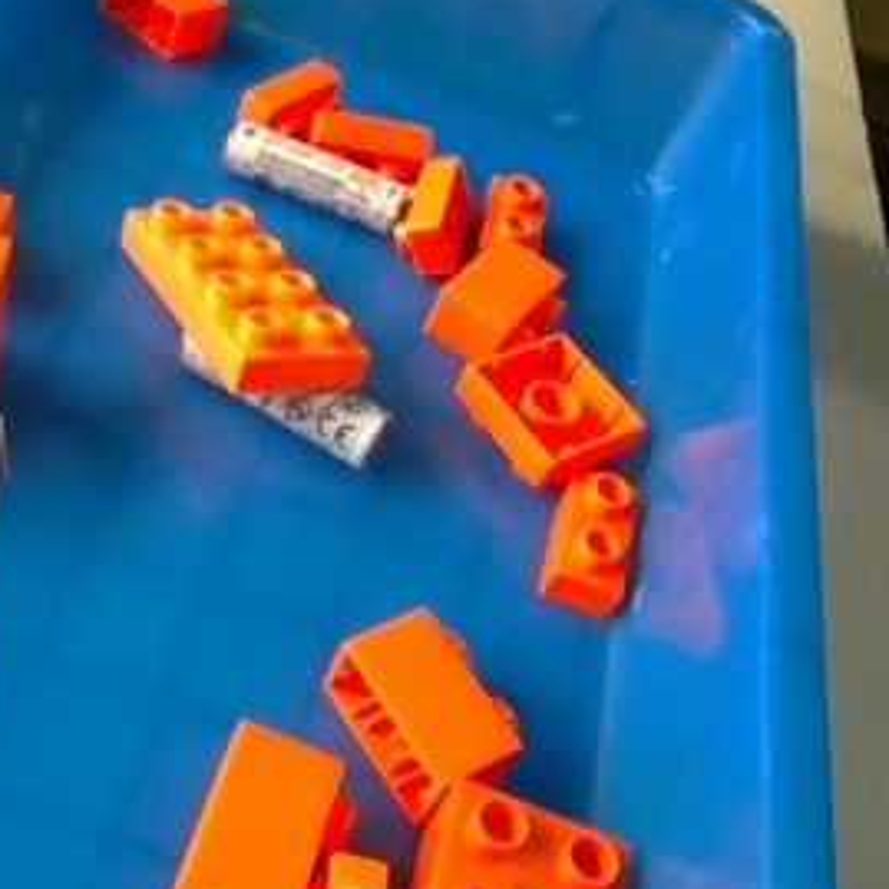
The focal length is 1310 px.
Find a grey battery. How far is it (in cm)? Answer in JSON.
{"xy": [272, 156], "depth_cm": 31.4}
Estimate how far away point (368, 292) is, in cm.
30.6
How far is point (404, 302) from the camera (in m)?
0.306
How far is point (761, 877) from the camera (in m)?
0.171
